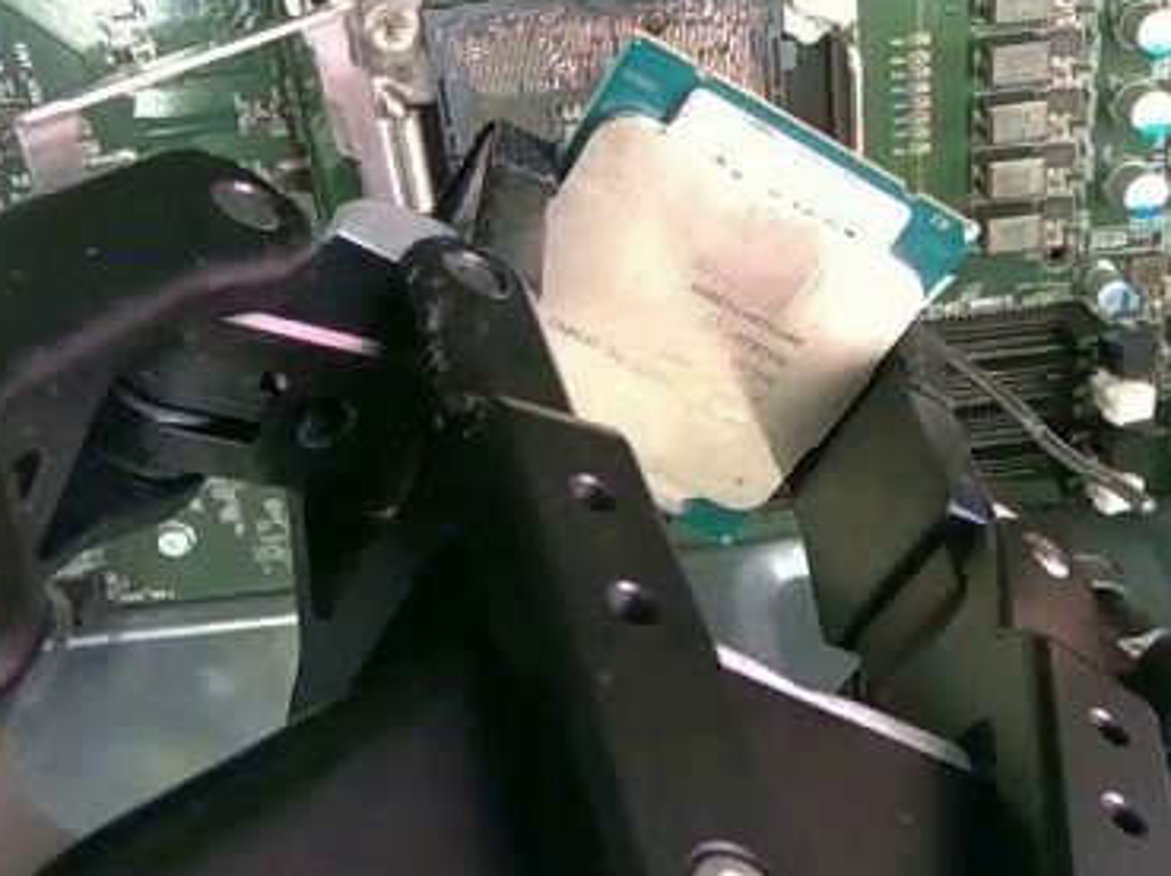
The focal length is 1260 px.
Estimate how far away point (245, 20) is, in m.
0.211
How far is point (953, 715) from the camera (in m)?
0.108
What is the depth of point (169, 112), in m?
0.218
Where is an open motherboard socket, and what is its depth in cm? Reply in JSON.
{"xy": [569, 39], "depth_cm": 21.1}
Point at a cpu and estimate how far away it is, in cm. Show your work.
Position in the image: (715, 318)
Endpoints: (550, 205), (861, 389)
Size in pixels = √((861 − 550)² + (389 − 205)²) = 361 px
True size ≈ 4.3 cm
Distance from the camera = focal length × true size ÷ size in pixels = 1260 × 4.3 ÷ 361 = 15.0 cm
